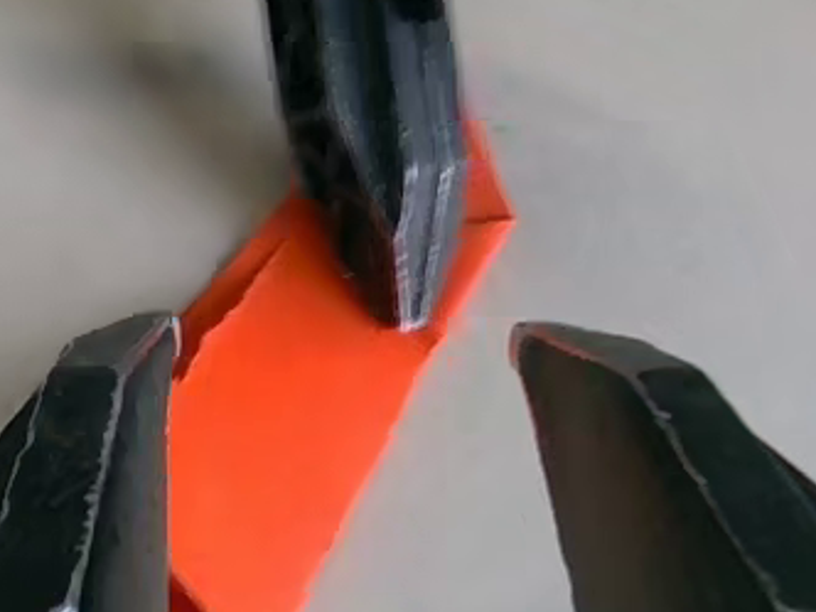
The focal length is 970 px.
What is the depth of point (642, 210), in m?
0.22
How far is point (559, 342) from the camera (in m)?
0.10
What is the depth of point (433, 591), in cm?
14.9
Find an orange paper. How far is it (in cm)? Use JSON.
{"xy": [293, 384], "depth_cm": 15.6}
